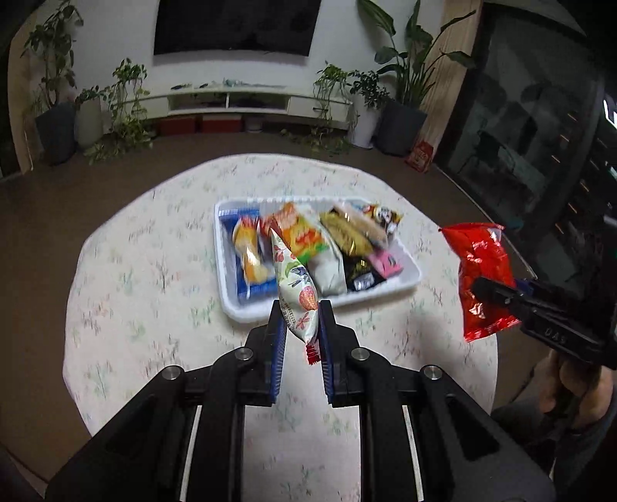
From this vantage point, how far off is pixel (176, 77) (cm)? Maybe 149.0 cm.
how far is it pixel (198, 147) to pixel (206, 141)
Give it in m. Roughly 0.143 m in a straight line.
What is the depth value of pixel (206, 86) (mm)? About 1623 mm.
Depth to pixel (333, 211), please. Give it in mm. I'd say 345 mm.
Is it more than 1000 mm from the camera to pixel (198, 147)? Yes
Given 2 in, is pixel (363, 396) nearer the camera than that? No
